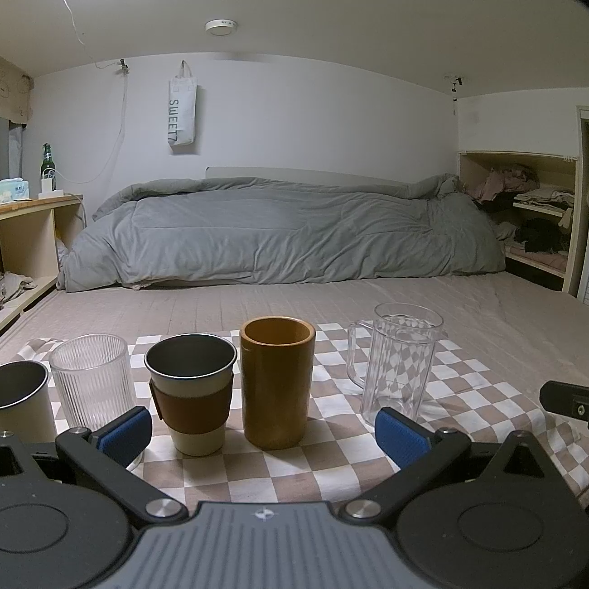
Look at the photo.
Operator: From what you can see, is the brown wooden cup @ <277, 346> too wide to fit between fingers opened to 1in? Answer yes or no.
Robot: yes
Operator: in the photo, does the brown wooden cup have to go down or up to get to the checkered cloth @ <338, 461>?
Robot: down
